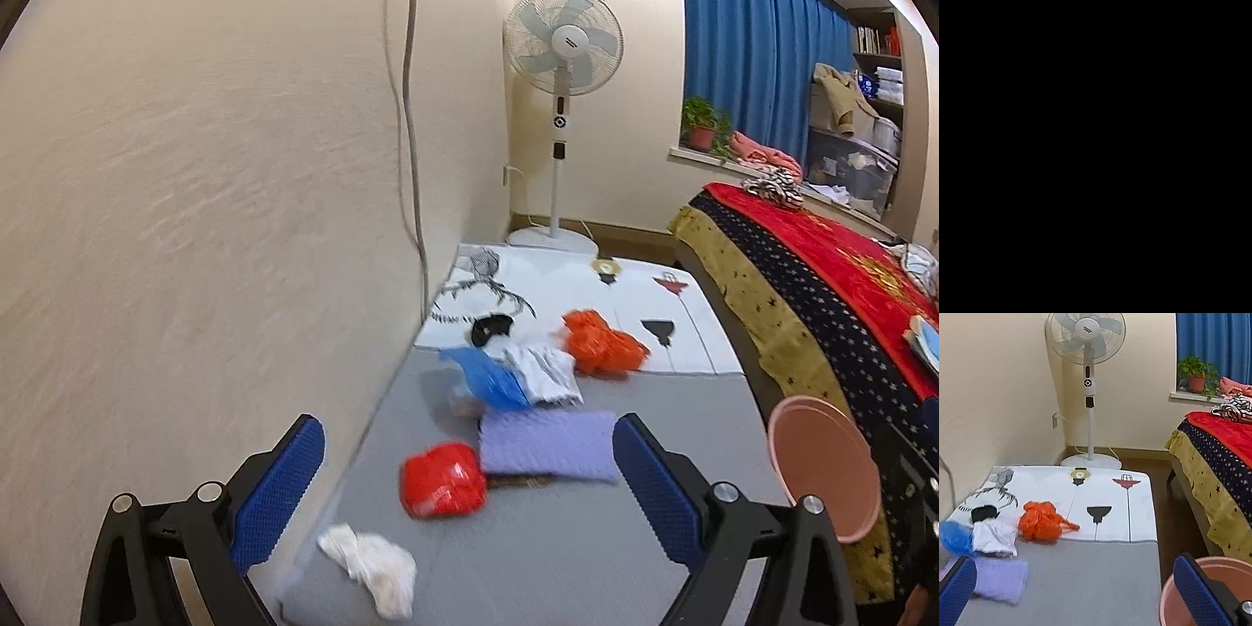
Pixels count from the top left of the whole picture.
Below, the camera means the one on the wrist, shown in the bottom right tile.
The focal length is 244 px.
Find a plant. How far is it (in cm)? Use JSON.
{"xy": [1196, 374], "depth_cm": 151.3}
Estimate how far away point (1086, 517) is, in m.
0.53
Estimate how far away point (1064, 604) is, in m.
0.33
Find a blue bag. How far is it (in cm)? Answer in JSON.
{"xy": [954, 536], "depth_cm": 38.1}
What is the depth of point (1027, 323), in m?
0.88
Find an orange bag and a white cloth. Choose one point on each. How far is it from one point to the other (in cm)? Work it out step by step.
Orange bag: at (1043, 526), depth ~ 44.2 cm
White cloth: at (994, 538), depth ~ 42.9 cm
Gap in the image plane ~ 9.5 cm
Depth gap = 44.2 - 42.9 = 1.3 cm
Distance = sqrt(gap in the image plane**2 + depth gap**2) = sqrt(9.5**2 + 1.3**2) = 9.6 cm
